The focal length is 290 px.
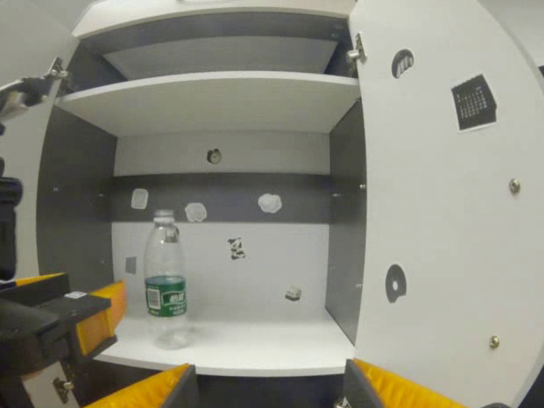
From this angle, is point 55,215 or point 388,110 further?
point 55,215

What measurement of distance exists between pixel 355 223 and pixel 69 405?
60.3 centimetres

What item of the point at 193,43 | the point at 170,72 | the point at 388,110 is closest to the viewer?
the point at 388,110

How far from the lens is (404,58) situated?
0.775 ft

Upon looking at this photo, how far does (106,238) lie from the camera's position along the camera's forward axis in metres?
0.533

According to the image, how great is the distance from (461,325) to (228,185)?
526mm

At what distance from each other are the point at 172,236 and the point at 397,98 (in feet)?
1.201

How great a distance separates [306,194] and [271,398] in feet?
1.710

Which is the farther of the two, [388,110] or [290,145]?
[290,145]

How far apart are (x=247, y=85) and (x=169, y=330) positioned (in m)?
0.433

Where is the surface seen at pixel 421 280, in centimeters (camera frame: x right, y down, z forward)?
(13.0, 6.9, 20.9)

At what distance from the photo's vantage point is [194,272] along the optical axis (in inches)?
22.25

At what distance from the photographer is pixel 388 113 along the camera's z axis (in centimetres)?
29.0

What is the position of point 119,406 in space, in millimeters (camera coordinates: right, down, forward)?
(-63, 89, 72)

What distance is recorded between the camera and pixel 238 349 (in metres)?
0.365

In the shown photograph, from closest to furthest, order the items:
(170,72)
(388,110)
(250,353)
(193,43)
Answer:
(388,110) → (250,353) → (193,43) → (170,72)

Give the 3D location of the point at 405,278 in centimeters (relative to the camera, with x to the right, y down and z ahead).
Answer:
(12.8, 7.6, 23.9)

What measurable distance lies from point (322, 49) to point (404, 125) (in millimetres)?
392

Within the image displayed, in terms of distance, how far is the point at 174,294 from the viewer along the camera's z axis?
368mm

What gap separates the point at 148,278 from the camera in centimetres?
37.4

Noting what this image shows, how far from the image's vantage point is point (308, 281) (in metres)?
0.591

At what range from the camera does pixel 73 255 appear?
0.406m

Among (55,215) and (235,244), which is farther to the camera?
(235,244)
